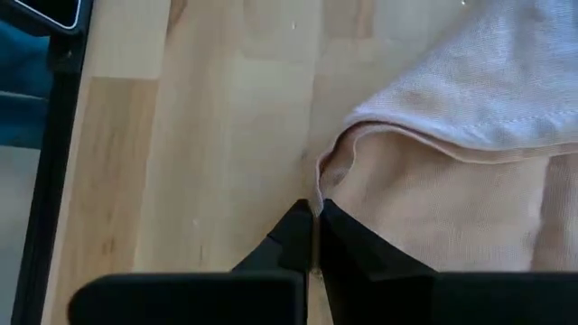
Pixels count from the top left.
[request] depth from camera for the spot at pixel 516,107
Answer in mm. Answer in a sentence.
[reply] Seen from the camera, the spot at pixel 516,107 lies at a depth of 124 millimetres.
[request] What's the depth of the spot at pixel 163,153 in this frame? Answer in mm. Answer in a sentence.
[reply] The z-distance from the camera to the spot at pixel 163,153 is 156 millimetres.
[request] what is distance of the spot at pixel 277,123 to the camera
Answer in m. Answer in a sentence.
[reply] The distance between the lens and the spot at pixel 277,123 is 0.147 metres.
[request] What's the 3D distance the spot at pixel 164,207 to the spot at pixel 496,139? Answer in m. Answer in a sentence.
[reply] The Euclidean distance from the spot at pixel 164,207 to the spot at pixel 496,139 measures 0.158 metres.
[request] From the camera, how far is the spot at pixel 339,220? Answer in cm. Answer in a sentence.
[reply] Along the camera's viewing axis, the spot at pixel 339,220 is 8.5 centimetres out.
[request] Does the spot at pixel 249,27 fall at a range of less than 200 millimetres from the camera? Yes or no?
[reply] Yes.
